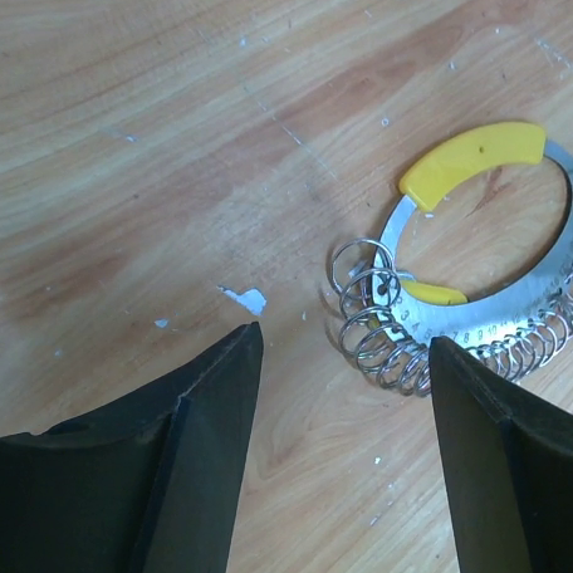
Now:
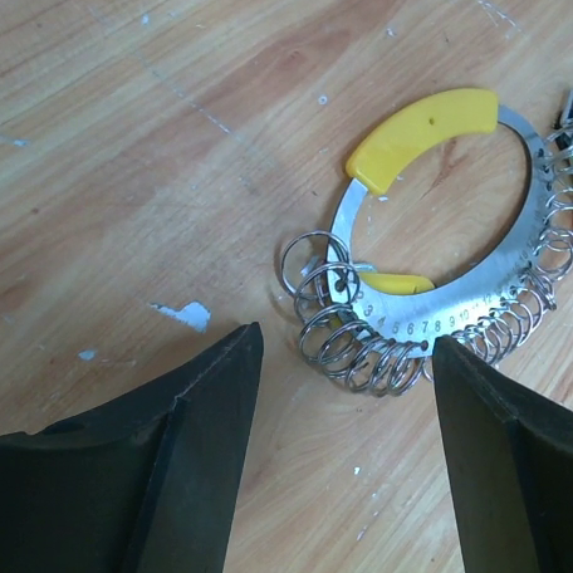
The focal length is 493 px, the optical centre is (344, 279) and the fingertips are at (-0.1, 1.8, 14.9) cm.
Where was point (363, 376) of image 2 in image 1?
[393, 375]
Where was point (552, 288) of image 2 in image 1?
out of view
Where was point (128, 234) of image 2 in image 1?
[207, 224]
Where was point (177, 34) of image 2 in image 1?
[268, 56]
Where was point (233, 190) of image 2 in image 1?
[298, 195]
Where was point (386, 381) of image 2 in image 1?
[413, 382]
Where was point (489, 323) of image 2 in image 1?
[515, 341]
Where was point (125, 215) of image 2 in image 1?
[206, 207]
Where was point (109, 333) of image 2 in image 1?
[181, 307]
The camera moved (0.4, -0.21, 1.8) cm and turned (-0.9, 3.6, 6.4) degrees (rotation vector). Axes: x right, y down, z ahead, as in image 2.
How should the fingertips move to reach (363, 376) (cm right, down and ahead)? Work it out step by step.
Match in image 1: (393, 375)
Lens distortion: small
Corrected for the turn = (393, 375) rotated by (0.9, -3.6, -6.4) degrees = (372, 362)
Shift in y = 362 - 376 = -14 px
Pixels from centre = 362 - 279 = 83 px
Depth = (focal length · move down - pixels from centre · move ahead) / shift = (493 · (-0.21) - 83 · 1.8) / (-14) = (-103.53 - 149.4) / (-14) = -252.93 / (-14) = 18.1 cm
Right of the camera = (x - centre x) · depth / focal length = (363 - 344) · 18.1 / 493 = 0.7 cm
Down from the camera = (y - centre y) · depth / focal length = (376 - 279) · 18.1 / 493 = 3.6 cm
From the fingertips = (right, down, depth) - fingertips = (0.7, 3.6, 18.1) - (-0.1, 1.8, 14.9) = (0.8, 1.8, 3.2) cm
Between the fingers? no
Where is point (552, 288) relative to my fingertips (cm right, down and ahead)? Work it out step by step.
Match in image 1: out of view, so can't triangulate
Depth by eye ≈ 23.3 cm
Right of the camera = (x - centre x) · depth / focal length = (552 - 344) · 23.3 / 493 = 9.8 cm
Down from the camera = (y - centre y) · depth / focal length = (288 - 279) · 23.3 / 493 = 0.4 cm
From the fingertips = (right, down, depth) - fingertips = (9.8, 0.4, 23.3) - (-0.1, 1.8, 14.9) = (9.9, -1.4, 8.4) cm
Between the fingers? no
